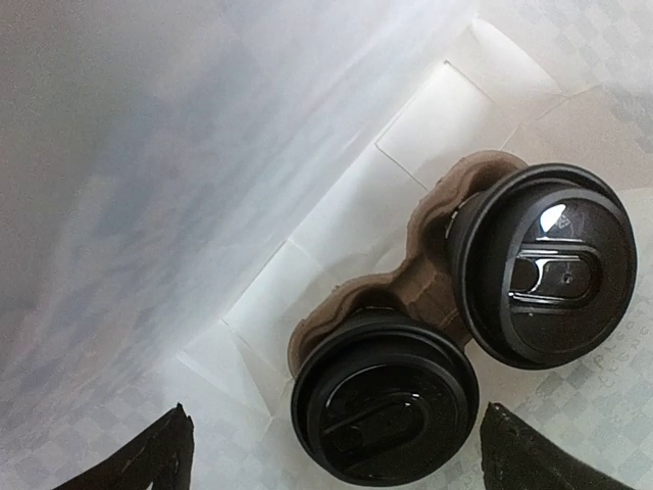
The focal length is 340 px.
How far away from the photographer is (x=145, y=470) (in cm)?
6.4

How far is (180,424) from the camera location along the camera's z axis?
3.41 inches
